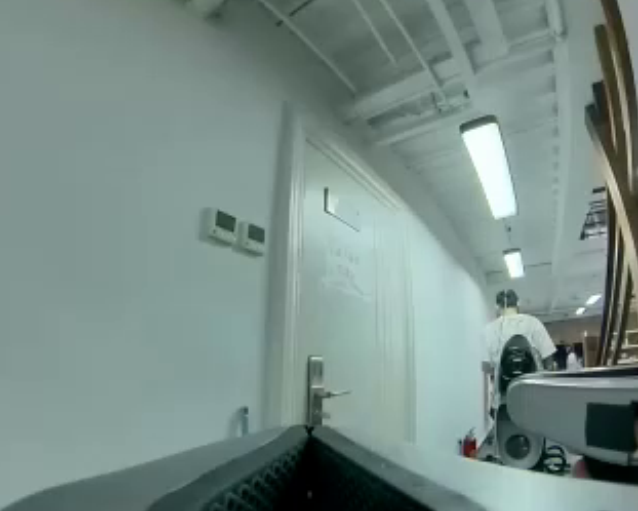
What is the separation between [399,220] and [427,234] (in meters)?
0.56

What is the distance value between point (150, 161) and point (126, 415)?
59.0cm

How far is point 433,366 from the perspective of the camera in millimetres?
2084

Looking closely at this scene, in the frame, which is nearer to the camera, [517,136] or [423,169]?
[517,136]

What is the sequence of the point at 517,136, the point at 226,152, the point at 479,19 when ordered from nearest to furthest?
the point at 226,152 → the point at 479,19 → the point at 517,136

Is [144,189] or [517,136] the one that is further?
[517,136]

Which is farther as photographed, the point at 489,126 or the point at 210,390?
the point at 489,126

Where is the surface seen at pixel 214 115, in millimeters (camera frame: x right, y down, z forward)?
(-316, -433, 886)

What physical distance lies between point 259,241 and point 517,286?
4.45 m

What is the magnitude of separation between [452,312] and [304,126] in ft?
7.17

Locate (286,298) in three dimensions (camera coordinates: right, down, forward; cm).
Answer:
(-10.3, 13.5, 96.0)

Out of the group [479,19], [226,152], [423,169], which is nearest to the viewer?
[226,152]

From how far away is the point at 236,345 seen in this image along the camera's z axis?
2.644 feet

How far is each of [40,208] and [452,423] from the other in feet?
9.61

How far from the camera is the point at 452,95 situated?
5.289 ft

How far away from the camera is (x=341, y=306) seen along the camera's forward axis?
127.3 centimetres

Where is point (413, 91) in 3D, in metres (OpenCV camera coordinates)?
(0.455, -0.795, 1.389)

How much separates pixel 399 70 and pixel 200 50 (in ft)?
3.26

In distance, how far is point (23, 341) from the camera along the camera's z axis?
0.41m

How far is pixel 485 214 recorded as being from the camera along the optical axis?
3066 mm

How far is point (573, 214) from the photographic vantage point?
272.8 cm

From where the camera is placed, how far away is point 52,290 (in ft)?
1.53

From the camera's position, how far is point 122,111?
0.64m
